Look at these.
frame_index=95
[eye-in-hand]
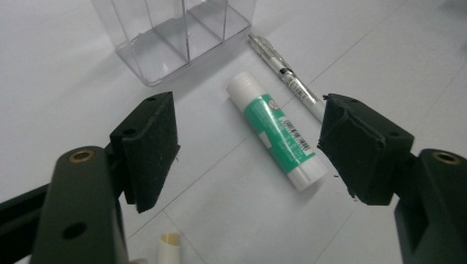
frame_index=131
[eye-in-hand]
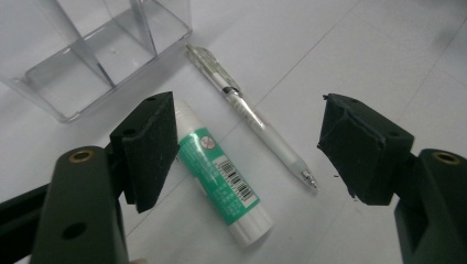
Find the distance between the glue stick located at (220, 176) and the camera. Approximately 13.7 centimetres
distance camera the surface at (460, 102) Approximately 20.4 centimetres
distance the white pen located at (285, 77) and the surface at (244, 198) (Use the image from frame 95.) Approximately 11.2 centimetres
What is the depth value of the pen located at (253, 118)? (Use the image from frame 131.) Approximately 17.5 centimetres
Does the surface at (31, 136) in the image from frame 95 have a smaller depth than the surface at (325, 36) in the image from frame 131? Yes
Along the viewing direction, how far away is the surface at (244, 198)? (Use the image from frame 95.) Approximately 16.7 centimetres
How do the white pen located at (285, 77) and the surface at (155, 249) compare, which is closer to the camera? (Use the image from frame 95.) The surface at (155, 249)
